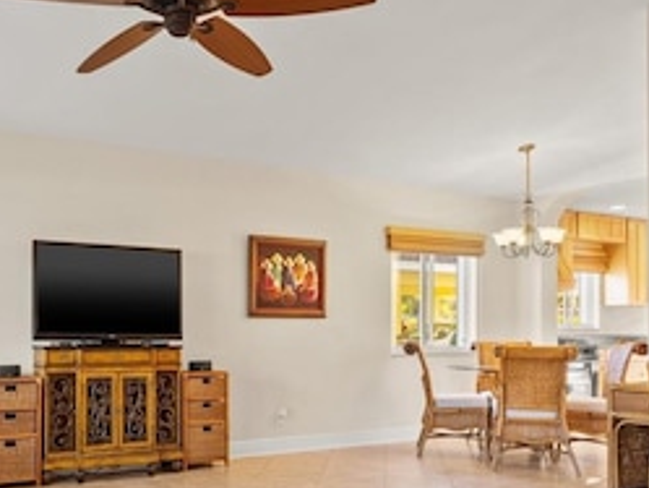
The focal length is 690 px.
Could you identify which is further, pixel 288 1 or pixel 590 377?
pixel 590 377

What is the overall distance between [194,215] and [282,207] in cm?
88

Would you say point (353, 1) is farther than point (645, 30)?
No

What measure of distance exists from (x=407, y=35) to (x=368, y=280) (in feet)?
9.84

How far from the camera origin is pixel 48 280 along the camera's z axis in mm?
4533

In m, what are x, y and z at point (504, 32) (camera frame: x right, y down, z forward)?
(0.90, -1.11, 4.18)

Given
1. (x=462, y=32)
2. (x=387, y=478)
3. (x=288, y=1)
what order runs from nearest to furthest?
(x=288, y=1), (x=462, y=32), (x=387, y=478)

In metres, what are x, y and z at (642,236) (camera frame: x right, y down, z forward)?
(3.61, -0.01, 9.22)

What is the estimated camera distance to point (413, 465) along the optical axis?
17.8 ft

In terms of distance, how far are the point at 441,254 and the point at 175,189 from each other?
294 centimetres

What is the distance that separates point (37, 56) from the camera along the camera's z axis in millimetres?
3639

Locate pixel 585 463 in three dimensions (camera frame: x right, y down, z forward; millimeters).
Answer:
(2002, 1786, 5897)

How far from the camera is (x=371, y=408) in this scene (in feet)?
21.4

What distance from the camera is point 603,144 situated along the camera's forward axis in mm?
6456

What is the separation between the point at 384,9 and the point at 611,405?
2279 mm

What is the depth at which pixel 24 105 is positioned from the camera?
4.22m

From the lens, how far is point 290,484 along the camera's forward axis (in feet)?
15.0

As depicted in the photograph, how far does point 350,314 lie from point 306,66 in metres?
2.83

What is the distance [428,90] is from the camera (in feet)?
15.9

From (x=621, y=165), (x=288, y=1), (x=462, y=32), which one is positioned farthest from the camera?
(x=621, y=165)

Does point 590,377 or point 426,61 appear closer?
point 426,61

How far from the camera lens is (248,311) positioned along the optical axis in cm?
575

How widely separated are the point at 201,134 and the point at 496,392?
2986 mm
